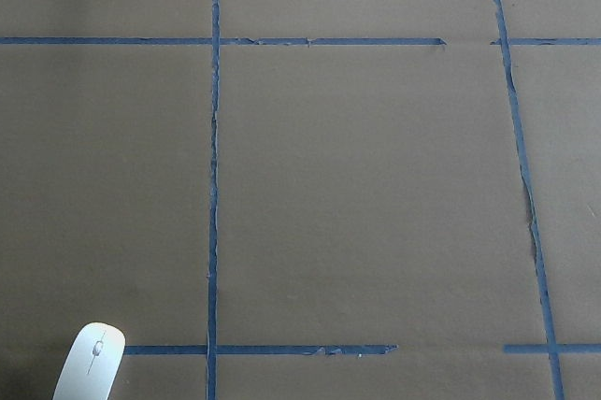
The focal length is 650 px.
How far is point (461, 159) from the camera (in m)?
0.84
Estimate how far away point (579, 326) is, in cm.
76.5
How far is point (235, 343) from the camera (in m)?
0.76
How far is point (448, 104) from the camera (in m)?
0.87
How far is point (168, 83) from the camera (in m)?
0.87
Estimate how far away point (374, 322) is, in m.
0.77
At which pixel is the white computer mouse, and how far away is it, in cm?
(94, 356), 72.9 cm
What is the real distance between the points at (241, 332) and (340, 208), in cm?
19.3
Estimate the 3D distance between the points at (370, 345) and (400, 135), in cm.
26.5
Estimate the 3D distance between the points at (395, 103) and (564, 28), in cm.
26.7
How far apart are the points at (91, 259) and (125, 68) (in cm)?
25.7
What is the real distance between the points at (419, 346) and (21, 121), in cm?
56.6
